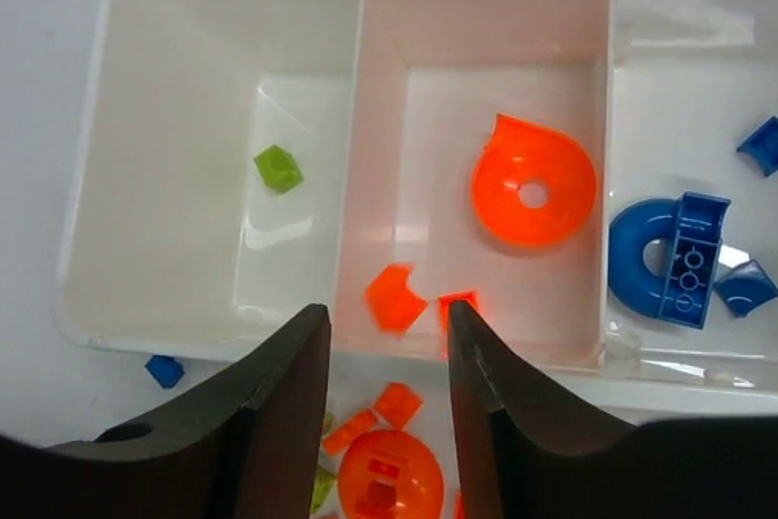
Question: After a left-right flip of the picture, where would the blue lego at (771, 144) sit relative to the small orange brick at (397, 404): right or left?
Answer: Left

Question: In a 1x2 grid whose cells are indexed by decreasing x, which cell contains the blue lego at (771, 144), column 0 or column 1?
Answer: Column 0

